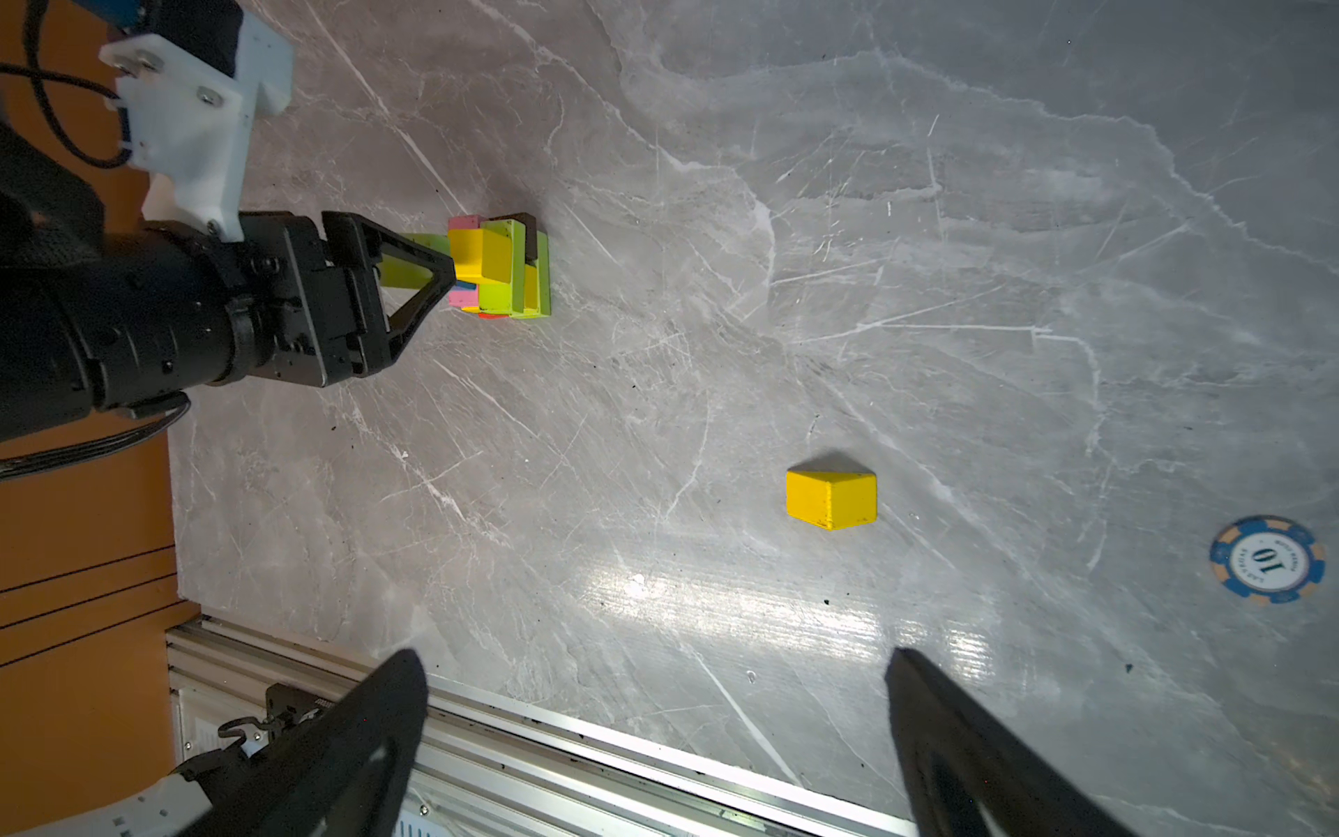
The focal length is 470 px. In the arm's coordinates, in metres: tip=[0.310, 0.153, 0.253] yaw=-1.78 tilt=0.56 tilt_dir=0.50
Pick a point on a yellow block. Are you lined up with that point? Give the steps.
Yellow block: pixel (481, 248)
Where the gripper would land: (783, 465)
Gap right in the picture ~ -0.182 m
Gap up in the picture ~ 0.134 m
Picture right, in the arm's axes = (cos(yaw), sin(yaw)) = (cos(-1.78), sin(-1.78)) = (-0.208, -0.978)
Picture up, in the arm's axes = (-sin(yaw), cos(yaw)) = (0.978, -0.208)
Move = gap right * picture right + gap up * picture up = -0.182 * (-0.208, -0.978) + 0.134 * (0.978, -0.208) = (0.169, 0.150) m
New position = tip + move = (0.310, 0.153) + (0.169, 0.150) = (0.479, 0.303) m
Length of the move = sqrt(0.169**2 + 0.150**2) = 0.226 m
Lined up (within 0.02 m)? 0.226 >= 0.02, so no
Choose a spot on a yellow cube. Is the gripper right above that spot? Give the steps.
Yellow cube: pixel (834, 501)
Where the gripper would land: (783, 465)
Gap right in the picture ~ 0.033 m
Gap up in the picture ~ -0.013 m
Picture right, in the arm's axes = (cos(yaw), sin(yaw)) = (cos(-1.78), sin(-1.78)) = (-0.208, -0.978)
Picture up, in the arm's axes = (-sin(yaw), cos(yaw)) = (0.978, -0.208)
Move = gap right * picture right + gap up * picture up = 0.033 * (-0.208, -0.978) + (-0.013) * (0.978, -0.208) = (-0.020, -0.030) m
New position = tip + move = (0.310, 0.153) + (-0.020, -0.030) = (0.290, 0.123) m
Length of the move = sqrt((-0.020)**2 + (-0.030)**2) = 0.036 m
Lined up (within 0.02 m)? 0.036 >= 0.02, so no
